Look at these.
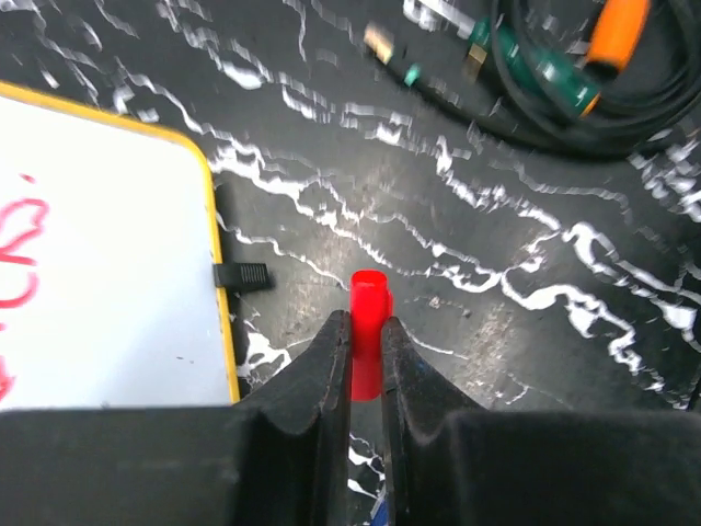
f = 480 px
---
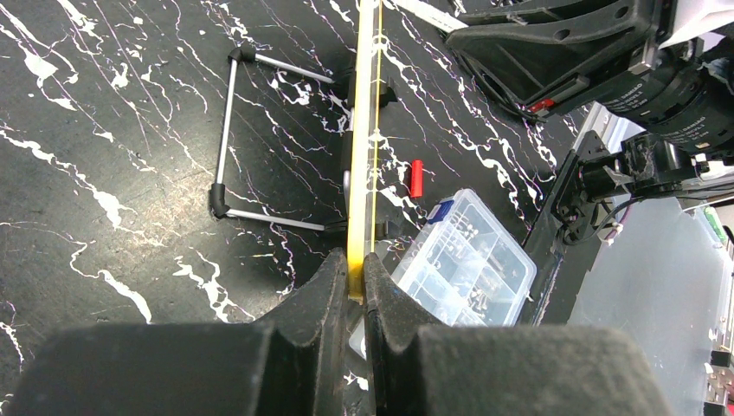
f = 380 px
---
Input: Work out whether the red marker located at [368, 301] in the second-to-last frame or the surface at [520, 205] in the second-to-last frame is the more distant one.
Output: The surface at [520, 205] in the second-to-last frame is farther.
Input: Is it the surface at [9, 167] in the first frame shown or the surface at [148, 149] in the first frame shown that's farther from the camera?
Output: I'd go with the surface at [148, 149] in the first frame shown.
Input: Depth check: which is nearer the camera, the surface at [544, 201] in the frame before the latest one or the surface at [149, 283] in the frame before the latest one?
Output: The surface at [149, 283] in the frame before the latest one, I think.
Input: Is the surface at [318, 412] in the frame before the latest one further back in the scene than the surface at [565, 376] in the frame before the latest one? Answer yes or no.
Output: no
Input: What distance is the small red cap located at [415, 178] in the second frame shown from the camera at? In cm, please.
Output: 40.5 centimeters.
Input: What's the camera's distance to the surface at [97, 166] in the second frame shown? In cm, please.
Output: Around 26.7 centimeters.
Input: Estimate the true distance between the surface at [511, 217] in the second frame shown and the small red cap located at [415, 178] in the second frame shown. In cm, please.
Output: Roughly 16.3 centimeters in a straight line.
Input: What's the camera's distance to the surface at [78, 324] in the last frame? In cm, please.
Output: Approximately 24.6 centimeters.
